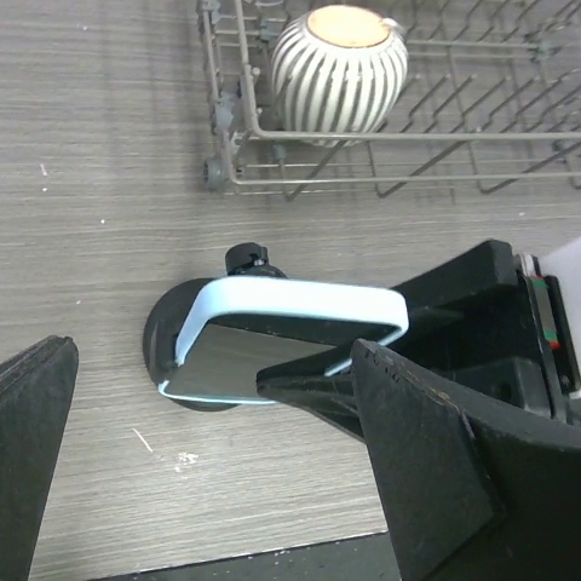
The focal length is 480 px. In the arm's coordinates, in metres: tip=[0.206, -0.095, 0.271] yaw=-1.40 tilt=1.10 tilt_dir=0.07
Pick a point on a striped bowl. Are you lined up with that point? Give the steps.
Striped bowl: pixel (339, 59)
Where the gripper would land if lowered vertically: (191, 361)
Offset right in the image ≈ 0.107 m
Offset up in the image ≈ 0.209 m
Image right, in the arm's axes = (cos(yaw), sin(yaw)) = (cos(-1.40), sin(-1.40)) = (0.170, -0.985)
Image up, in the arm's axes = (-sin(yaw), cos(yaw)) = (0.985, 0.170)
Move = offset right * image right + offset up * image up = 0.107 * (0.170, -0.985) + 0.209 * (0.985, 0.170) = (0.224, -0.070) m
New position = tip + move = (0.206, -0.095) + (0.224, -0.070) = (0.430, -0.165) m
Length of the move = sqrt(0.224^2 + (-0.070)^2) = 0.235 m
Lined up (within 0.02 m)? 0.235 >= 0.02, so no
